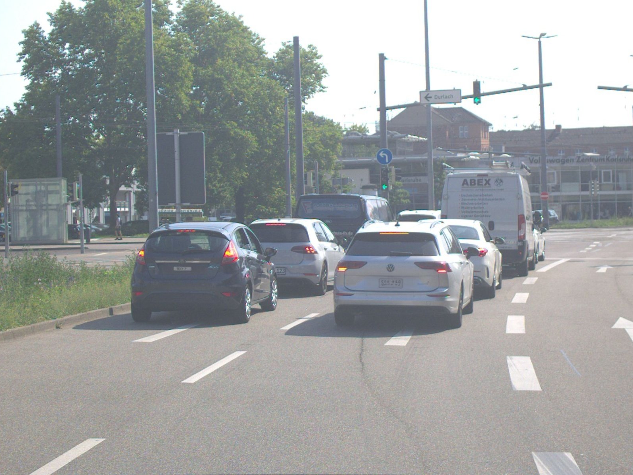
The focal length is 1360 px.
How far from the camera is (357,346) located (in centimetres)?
1596

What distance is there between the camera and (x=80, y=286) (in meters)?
21.6

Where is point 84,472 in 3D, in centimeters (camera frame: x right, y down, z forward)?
(-139, 139, 806)

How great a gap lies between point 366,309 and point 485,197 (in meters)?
15.0

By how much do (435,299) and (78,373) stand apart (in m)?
6.07

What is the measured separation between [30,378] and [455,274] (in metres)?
6.95

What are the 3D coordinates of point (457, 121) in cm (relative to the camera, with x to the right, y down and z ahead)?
(510, -416, 4901)

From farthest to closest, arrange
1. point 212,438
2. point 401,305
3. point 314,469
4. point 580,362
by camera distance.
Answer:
point 401,305, point 580,362, point 212,438, point 314,469

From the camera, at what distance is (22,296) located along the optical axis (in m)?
19.0

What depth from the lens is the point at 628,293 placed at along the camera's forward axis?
26.3 m

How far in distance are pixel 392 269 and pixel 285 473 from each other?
385 inches

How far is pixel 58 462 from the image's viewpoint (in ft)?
27.7

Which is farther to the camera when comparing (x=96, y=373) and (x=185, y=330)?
(x=185, y=330)

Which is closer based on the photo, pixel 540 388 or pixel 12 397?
pixel 12 397

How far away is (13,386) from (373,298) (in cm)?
677

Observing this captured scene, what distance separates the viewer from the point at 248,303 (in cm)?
1894

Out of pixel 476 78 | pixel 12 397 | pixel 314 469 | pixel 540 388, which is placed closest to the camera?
pixel 314 469

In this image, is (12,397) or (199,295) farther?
(199,295)

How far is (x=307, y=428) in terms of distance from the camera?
989cm

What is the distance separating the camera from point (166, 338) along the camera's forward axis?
16.8 meters

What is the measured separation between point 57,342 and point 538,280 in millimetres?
16805

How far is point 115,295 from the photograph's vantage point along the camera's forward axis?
68.3 feet

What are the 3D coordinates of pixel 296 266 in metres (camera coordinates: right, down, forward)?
(-0.37, 0.54, 24.90)
